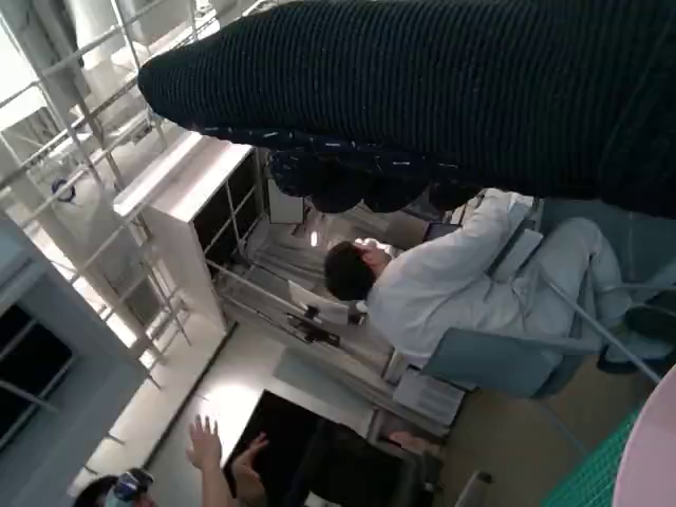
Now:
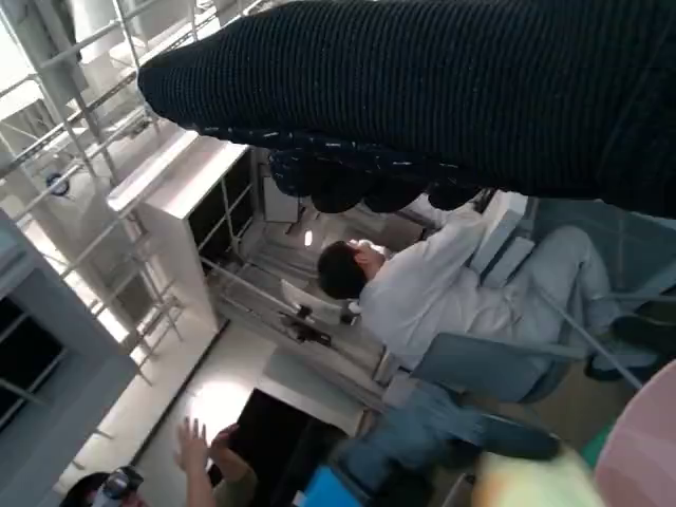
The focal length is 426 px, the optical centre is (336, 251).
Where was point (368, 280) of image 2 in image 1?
[375, 279]
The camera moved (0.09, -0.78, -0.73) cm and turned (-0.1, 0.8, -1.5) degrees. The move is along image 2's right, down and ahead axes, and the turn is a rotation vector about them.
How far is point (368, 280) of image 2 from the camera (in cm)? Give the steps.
In image 1: (375, 279)
Lens distortion: small
Corrected for the turn = (375, 279) rotated by (0.1, -0.8, 1.5) degrees = (368, 279)
Shift in y = 279 - 280 = -1 px, too small to triangulate
Depth by eye ≈ 124.1 cm
